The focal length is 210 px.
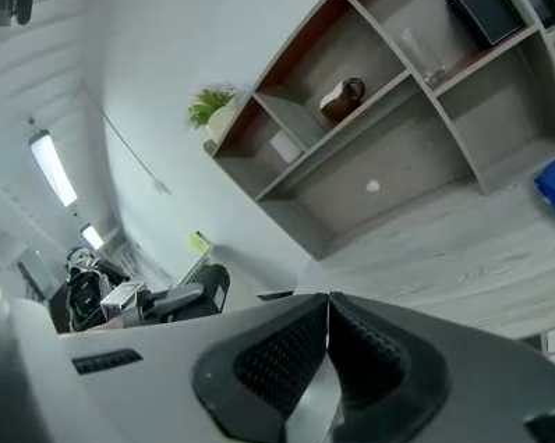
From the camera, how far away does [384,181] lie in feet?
1.917

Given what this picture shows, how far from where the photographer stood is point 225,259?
183.0 centimetres

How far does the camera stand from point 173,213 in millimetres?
1802

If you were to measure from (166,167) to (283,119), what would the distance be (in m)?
1.152

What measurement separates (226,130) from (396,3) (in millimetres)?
556

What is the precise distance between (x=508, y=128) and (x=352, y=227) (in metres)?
0.608

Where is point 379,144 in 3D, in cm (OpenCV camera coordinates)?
(28.1, -21.6, 51.3)

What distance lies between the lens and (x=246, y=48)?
0.537 m

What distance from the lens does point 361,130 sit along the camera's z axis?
1.637 feet

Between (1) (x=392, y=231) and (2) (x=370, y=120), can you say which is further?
(1) (x=392, y=231)

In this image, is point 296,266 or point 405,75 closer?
point 405,75

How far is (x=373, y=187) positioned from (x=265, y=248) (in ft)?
2.811

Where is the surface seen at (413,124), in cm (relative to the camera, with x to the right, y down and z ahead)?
(33.9, -24.7, 42.5)

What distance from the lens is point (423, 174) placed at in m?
0.498

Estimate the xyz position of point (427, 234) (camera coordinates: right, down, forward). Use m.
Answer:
(0.354, 0.042, 0.424)

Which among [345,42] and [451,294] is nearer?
[451,294]

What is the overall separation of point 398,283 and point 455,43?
561mm

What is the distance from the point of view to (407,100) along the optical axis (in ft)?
1.292

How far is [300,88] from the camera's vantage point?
0.526 m

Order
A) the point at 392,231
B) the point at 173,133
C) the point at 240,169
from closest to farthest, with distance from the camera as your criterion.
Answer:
the point at 392,231
the point at 240,169
the point at 173,133

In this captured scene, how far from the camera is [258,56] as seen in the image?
53.7cm

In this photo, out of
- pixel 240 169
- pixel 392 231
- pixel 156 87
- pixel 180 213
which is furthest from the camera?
pixel 180 213

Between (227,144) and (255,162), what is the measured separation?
0.132m
